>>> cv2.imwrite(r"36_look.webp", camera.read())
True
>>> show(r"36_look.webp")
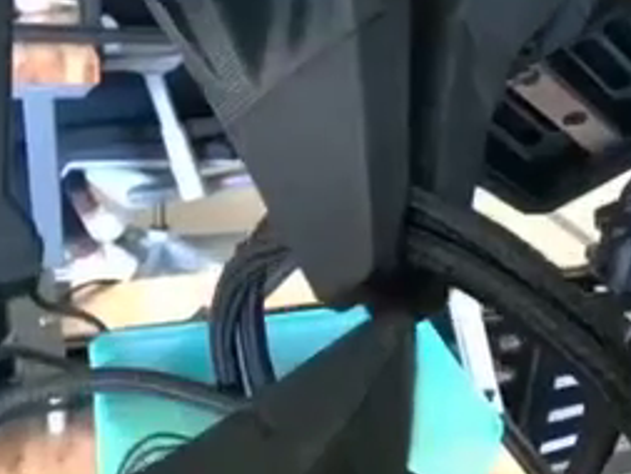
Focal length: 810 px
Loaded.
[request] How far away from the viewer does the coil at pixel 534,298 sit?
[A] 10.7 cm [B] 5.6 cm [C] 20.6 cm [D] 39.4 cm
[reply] [A]
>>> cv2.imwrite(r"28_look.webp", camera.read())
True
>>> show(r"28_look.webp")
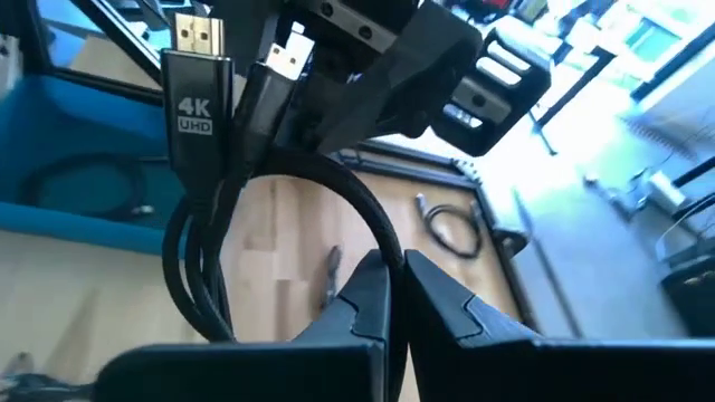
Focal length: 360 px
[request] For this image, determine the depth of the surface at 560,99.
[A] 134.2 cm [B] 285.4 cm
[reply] [B]
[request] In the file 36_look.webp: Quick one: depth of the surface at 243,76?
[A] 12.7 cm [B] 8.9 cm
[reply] [A]
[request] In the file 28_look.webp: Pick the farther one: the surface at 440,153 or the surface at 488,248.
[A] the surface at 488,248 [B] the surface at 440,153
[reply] [B]
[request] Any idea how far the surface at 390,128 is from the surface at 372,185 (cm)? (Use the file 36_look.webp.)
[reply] 1.1 cm
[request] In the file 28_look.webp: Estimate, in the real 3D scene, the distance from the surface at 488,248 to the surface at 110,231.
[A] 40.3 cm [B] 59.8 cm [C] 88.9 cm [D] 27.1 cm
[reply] [B]
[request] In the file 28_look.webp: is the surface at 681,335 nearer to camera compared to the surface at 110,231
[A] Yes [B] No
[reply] [B]
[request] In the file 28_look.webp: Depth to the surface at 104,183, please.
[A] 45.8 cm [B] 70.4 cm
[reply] [A]
